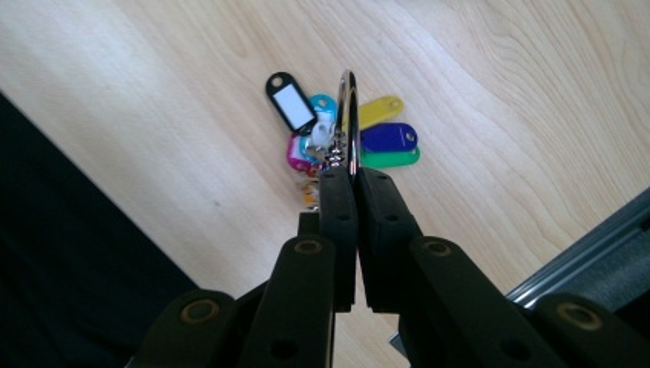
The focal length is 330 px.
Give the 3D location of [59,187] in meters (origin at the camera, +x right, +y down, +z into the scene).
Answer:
(-0.181, 0.003, 0.226)

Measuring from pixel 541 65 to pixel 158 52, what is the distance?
269 millimetres

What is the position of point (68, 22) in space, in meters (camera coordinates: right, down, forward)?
(-0.159, -0.101, 0.206)

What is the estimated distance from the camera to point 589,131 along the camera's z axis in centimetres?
25.9

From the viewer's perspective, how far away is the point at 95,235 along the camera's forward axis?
0.235 meters

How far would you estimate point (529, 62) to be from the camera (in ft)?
0.794

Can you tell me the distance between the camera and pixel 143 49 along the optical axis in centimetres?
21.3

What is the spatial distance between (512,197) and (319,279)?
0.822 ft

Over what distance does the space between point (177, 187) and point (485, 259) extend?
247mm

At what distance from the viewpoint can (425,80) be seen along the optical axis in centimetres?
23.7

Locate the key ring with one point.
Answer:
(348, 115)

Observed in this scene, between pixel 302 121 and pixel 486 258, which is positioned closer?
pixel 302 121

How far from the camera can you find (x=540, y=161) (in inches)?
10.23

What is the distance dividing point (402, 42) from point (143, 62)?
6.81 inches

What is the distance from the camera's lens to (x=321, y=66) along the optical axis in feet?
0.745

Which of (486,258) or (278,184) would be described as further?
(486,258)

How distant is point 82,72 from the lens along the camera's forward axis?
8.37 inches
